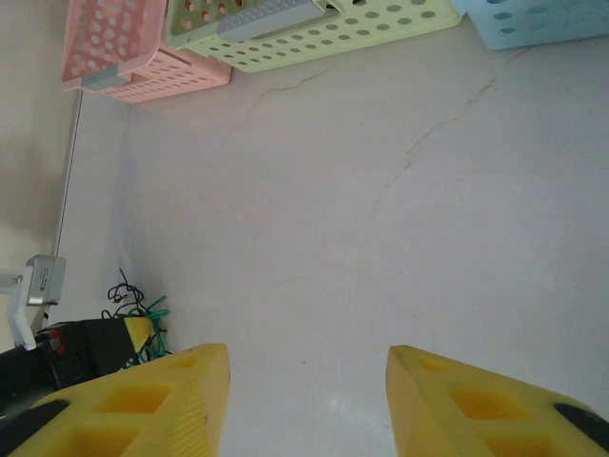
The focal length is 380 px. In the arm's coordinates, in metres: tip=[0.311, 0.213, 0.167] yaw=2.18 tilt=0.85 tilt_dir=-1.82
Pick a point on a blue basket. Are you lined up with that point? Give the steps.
Blue basket: pixel (506, 23)
Spot straight below the gripper: (464, 317)
Gap right in the picture ≈ 0.036 m
Gap up in the picture ≈ 0.147 m
Picture right, in the arm's axes = (cos(yaw), sin(yaw)) = (cos(2.18), sin(2.18)) = (-0.572, 0.820)
Picture up, in the arm's axes = (-sin(yaw), cos(yaw)) = (-0.820, -0.572)
Move = gap right × picture right + gap up × picture up = 0.036 × (-0.572, 0.820) + 0.147 × (-0.820, -0.572) = (-0.141, -0.055) m
Target = tip + move = (0.311, 0.213) + (-0.141, -0.055) = (0.170, 0.158) m
Length of the move = √((-0.141)² + (-0.055)²) = 0.151 m
Lined up (within 0.02 m)? 0.151 ≥ 0.02, so no
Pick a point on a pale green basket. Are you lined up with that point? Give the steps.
Pale green basket: pixel (349, 26)
Spot straight below the gripper: (464, 317)
Gap right in the picture ≈ -0.051 m
Gap up in the picture ≈ 0.181 m
Picture right, in the arm's axes = (cos(yaw), sin(yaw)) = (cos(2.18), sin(2.18)) = (-0.572, 0.820)
Picture up, in the arm's axes = (-sin(yaw), cos(yaw)) = (-0.820, -0.572)
Move = gap right × picture right + gap up × picture up = -0.051 × (-0.572, 0.820) + 0.181 × (-0.820, -0.572) = (-0.119, -0.145) m
Target = tip + move = (0.311, 0.213) + (-0.119, -0.145) = (0.192, 0.068) m
Length of the move = √((-0.119)² + (-0.145)²) = 0.188 m
Lined up (within 0.02 m)? 0.188 ≥ 0.02, so no
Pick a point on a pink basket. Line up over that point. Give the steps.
Pink basket: pixel (117, 70)
Spot straight below the gripper: (464, 317)
Gap right in the picture ≈ -0.263 m
Gap up in the picture ≈ 0.203 m
Picture right, in the arm's axes = (cos(yaw), sin(yaw)) = (cos(2.18), sin(2.18)) = (-0.572, 0.820)
Picture up, in the arm's axes = (-sin(yaw), cos(yaw)) = (-0.820, -0.572)
Move = gap right × picture right + gap up × picture up = -0.263 × (-0.572, 0.820) + 0.203 × (-0.820, -0.572) = (-0.016, -0.332) m
Target = tip + move = (0.311, 0.213) + (-0.016, -0.332) = (0.295, -0.119) m
Length of the move = √((-0.016)² + (-0.332)²) = 0.332 m
Lined up to begin with (within 0.02 m)? 0.332 ≥ 0.02, so no
